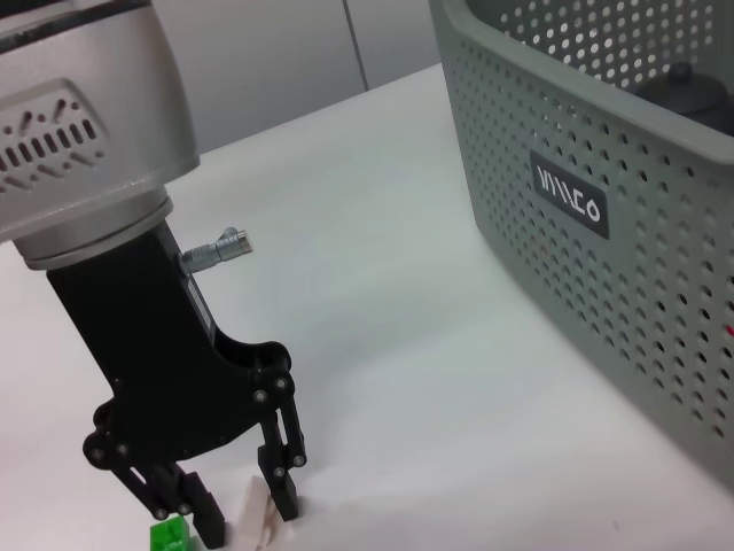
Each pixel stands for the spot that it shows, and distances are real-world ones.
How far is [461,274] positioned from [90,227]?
259mm

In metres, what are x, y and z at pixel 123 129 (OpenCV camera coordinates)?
(-0.078, -0.047, 0.219)

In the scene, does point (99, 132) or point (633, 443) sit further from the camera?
point (633, 443)

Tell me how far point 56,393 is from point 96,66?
30.1 cm

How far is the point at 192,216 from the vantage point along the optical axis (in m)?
0.59

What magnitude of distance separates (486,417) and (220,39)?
1.785 feet

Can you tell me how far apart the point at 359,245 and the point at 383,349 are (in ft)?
0.38

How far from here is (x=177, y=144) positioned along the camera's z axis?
23.3 cm

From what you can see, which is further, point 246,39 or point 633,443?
point 246,39

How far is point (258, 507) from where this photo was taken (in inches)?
13.05

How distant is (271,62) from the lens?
75.6 cm

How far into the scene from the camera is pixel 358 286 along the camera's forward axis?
45.9 centimetres

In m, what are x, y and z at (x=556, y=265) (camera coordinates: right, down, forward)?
(0.088, -0.006, 0.336)

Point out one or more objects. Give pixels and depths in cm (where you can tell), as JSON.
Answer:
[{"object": "green block", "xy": [170, 535]}, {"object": "small white block", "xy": [255, 518], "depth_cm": 32.7}]

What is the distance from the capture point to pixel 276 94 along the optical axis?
2.548ft

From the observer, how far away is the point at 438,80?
0.69m

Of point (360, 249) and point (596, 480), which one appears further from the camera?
point (360, 249)

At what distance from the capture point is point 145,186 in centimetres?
22.8
